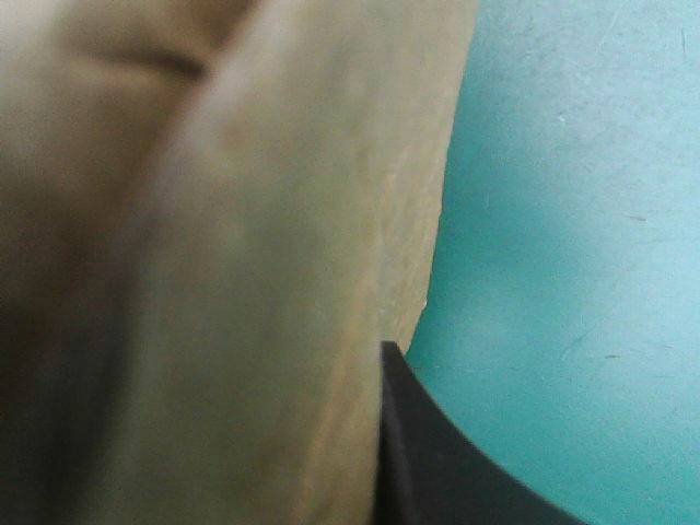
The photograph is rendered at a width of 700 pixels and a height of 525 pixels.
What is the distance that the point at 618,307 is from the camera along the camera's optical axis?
0.213m

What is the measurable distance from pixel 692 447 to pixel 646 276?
2.78 inches

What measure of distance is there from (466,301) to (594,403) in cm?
6.4

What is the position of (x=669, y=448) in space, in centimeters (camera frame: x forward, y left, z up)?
(21.5, -12.7, -8.4)

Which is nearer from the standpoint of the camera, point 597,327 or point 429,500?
point 429,500

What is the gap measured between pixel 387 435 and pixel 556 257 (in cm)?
15.8

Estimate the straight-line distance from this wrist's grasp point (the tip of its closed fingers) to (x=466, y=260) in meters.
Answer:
0.117

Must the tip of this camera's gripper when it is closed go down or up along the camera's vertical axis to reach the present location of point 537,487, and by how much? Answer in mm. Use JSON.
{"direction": "down", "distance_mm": 75}

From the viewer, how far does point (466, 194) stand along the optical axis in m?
0.222

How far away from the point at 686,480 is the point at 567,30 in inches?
7.15

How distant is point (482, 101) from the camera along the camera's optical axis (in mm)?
215

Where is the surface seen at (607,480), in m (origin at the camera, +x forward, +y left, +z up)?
(0.225, -0.107, -0.101)

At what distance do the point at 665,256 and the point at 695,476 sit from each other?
89 millimetres

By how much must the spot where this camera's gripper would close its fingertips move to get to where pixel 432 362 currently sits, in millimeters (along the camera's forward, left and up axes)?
(117, -36, -23)

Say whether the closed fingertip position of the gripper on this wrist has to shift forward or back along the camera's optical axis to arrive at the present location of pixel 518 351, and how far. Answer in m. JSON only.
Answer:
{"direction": "forward", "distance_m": 0.105}

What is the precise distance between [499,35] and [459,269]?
9.4cm

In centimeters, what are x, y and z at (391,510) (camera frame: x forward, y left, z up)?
(6.5, -0.5, -3.3)

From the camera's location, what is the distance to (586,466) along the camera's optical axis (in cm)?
22.7

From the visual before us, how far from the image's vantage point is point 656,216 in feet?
0.668

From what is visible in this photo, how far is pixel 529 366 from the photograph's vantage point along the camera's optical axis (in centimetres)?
22.7

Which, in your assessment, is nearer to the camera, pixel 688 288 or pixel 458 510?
pixel 458 510

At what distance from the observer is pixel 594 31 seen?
0.655 ft

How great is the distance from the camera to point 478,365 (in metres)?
0.233

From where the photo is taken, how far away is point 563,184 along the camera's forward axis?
0.211 m

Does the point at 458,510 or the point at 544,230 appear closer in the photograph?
the point at 458,510
